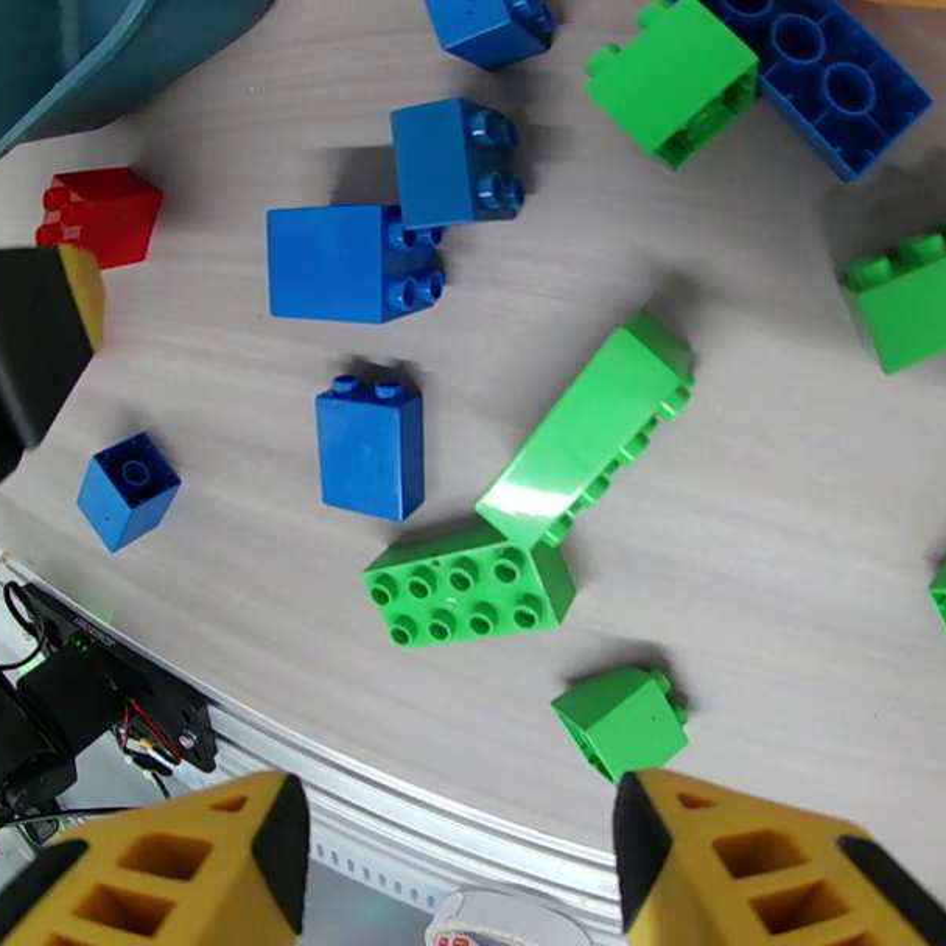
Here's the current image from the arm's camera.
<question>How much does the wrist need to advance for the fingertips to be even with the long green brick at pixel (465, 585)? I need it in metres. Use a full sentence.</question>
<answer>Projected onto the approach axis, the distance from the fingertips to the long green brick at pixel (465, 585) comes to 0.104m.</answer>
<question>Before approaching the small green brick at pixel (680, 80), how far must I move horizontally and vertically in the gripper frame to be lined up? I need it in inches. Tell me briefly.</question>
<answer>It's 1.5in right and 4.1in up.</answer>
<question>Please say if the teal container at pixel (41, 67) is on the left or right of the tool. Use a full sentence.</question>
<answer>The teal container at pixel (41, 67) lies to the gripper's left.</answer>
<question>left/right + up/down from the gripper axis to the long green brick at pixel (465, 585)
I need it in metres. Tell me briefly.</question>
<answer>Go 0.004m left and 0.035m down.</answer>
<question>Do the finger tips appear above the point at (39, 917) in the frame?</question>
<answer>Yes.</answer>
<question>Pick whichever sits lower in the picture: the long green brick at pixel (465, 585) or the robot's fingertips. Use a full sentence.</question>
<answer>In the picture, the robot's fingertips appear lower than the long green brick at pixel (465, 585).</answer>
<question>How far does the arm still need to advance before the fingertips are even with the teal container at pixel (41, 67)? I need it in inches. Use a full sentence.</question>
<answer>The forward distance from the fingertips along the gripper's axis to the teal container at pixel (41, 67) is 8.0in.</answer>
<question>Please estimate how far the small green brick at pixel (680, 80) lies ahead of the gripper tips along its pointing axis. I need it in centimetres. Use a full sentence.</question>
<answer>The remaining forward travel before the fingers are even with the small green brick at pixel (680, 80) is 6.7cm.</answer>
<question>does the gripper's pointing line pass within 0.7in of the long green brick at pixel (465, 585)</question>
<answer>No</answer>
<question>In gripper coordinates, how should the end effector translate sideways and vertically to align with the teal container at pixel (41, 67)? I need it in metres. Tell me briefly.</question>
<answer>It's 0.197m left and 0.161m up in the gripper's frame.</answer>
